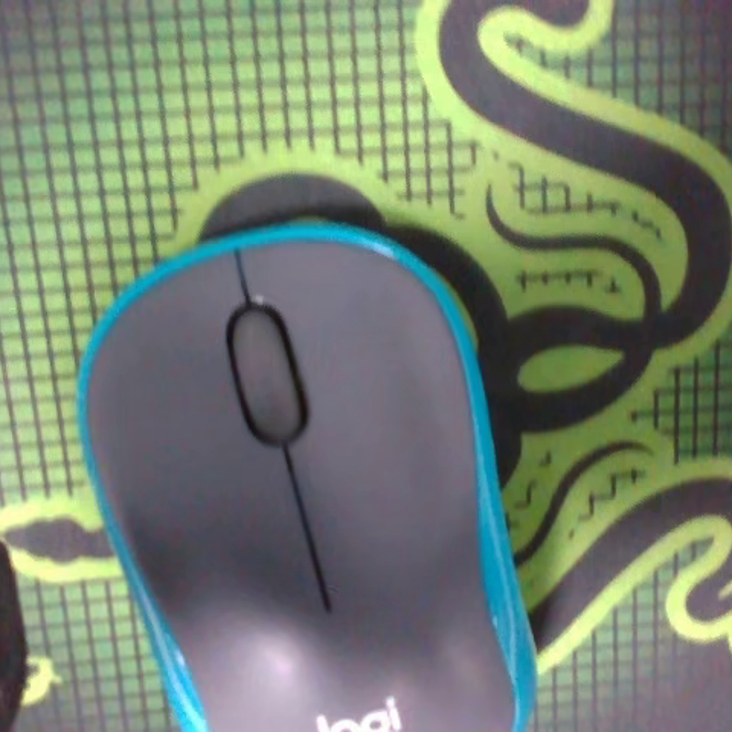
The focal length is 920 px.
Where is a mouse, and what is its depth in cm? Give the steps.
Pixel: (282, 404)
Endpoints: (109, 535), (495, 459)
Size in pixels = sqrt((495 - 109)^2 + (535 - 459)^2) = 393 px
True size: about 5.5 cm
Distance = focal length * true size / size in pixels = 920 * 5.5 / 393 = 12.9 cm
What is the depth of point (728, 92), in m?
0.148
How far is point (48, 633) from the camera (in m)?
0.161
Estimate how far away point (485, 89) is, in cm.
14.6
